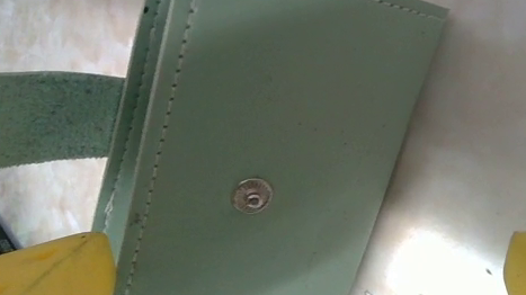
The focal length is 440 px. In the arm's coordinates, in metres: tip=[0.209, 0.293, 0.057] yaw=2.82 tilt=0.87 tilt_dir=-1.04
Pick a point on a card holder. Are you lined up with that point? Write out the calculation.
Card holder: pixel (286, 117)
Where the gripper would land if lowered straight down: (418, 217)
Gap right in the picture: about -0.005 m
Gap up in the picture: about 0.029 m
Picture right, in the arm's axes = (cos(yaw), sin(yaw)) = (cos(2.82), sin(2.82)) = (-0.949, 0.316)
Picture up, in the arm's axes = (-sin(yaw), cos(yaw)) = (-0.316, -0.949)
Move = gap right * picture right + gap up * picture up = -0.005 * (-0.949, 0.316) + 0.029 * (-0.316, -0.949) = (-0.004, -0.029) m
New position = tip + move = (0.209, 0.293) + (-0.004, -0.029) = (0.205, 0.264) m
Distance to move = sqrt((-0.004)^2 + (-0.029)^2) = 0.029 m
Lined up (within 0.02 m)? 0.029 >= 0.02, so no
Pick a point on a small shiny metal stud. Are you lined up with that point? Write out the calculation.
Small shiny metal stud: pixel (252, 196)
Where the gripper would land if lowered straight down: (418, 217)
Gap right in the picture: about -0.013 m
Gap up in the picture: about 0.011 m
Picture right, in the arm's axes = (cos(yaw), sin(yaw)) = (cos(2.82), sin(2.82)) = (-0.949, 0.316)
Picture up, in the arm's axes = (-sin(yaw), cos(yaw)) = (-0.316, -0.949)
Move = gap right * picture right + gap up * picture up = -0.013 * (-0.949, 0.316) + 0.011 * (-0.316, -0.949) = (0.009, -0.015) m
New position = tip + move = (0.209, 0.293) + (0.009, -0.015) = (0.218, 0.278) m
Distance to move = sqrt(0.009^2 + (-0.015)^2) = 0.017 m
Lined up (within 0.02 m)? 0.017 < 0.02, so yes
